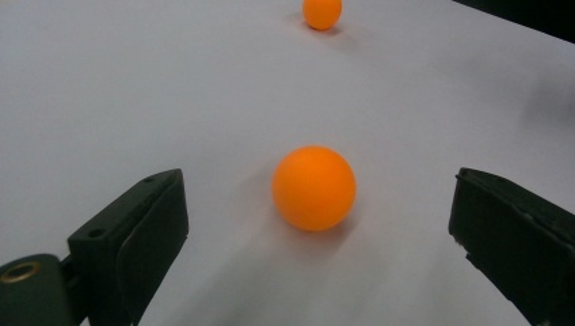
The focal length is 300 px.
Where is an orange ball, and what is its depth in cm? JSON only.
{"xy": [313, 179], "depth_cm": 12.5}
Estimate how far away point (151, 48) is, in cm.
24.2
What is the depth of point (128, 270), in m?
0.061
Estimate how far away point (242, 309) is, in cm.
12.2
